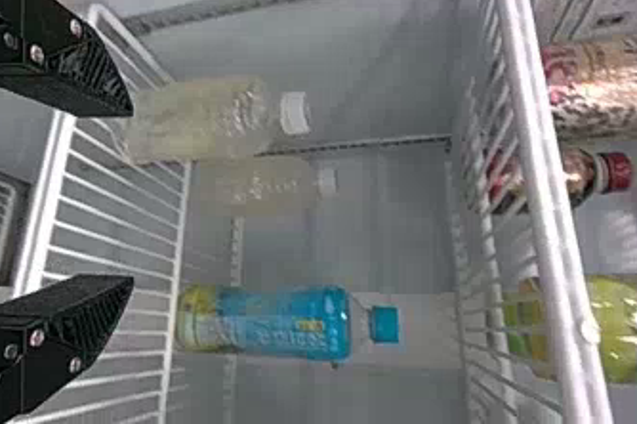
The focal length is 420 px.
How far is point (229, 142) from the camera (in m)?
0.30
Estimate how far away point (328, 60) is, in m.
0.38
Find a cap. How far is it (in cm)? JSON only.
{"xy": [294, 107], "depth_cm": 29.5}
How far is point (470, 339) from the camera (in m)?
0.45
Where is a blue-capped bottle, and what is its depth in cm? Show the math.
Position in the image: (311, 323)
Endpoints: (178, 322), (399, 325)
Apparent span = √((399 − 178)² + (325 − 322)²) = 221 px
Physical span ≈ 20.0 cm
Depth = focal length × physical span ÷ apparent span = 420 × 20.0 ÷ 221 = 38.0 cm
